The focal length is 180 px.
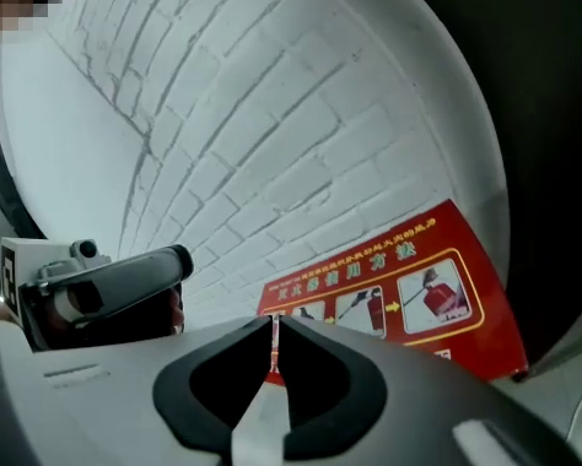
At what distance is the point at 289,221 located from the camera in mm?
366

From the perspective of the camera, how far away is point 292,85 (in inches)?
8.40

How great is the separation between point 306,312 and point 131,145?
499 mm

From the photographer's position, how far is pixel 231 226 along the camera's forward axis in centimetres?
40.7

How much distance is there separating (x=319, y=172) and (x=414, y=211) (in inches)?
7.11

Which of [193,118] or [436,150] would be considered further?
[193,118]

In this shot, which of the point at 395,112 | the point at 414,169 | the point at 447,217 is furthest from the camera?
the point at 414,169

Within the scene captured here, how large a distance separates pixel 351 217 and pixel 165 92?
0.409m

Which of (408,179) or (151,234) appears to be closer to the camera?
(408,179)

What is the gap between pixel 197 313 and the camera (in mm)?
863

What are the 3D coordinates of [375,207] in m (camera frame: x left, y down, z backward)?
(-0.147, -0.043, -0.308)

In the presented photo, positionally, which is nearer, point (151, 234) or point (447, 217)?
point (447, 217)

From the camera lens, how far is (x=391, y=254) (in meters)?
0.218

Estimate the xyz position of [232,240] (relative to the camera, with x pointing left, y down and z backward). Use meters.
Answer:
(0.142, 0.020, -0.437)

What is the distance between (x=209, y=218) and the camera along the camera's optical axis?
406 millimetres

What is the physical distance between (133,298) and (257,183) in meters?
0.279

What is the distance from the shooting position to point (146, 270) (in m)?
0.086

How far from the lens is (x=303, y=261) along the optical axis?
0.430m

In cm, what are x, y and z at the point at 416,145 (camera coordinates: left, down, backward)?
(-18.5, -12.6, -22.7)

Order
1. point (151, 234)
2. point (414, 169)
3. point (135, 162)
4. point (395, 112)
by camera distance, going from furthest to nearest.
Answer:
1. point (151, 234)
2. point (135, 162)
3. point (414, 169)
4. point (395, 112)

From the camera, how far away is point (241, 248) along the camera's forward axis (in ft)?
1.465

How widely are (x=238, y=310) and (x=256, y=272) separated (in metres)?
0.307

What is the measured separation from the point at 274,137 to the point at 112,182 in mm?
510
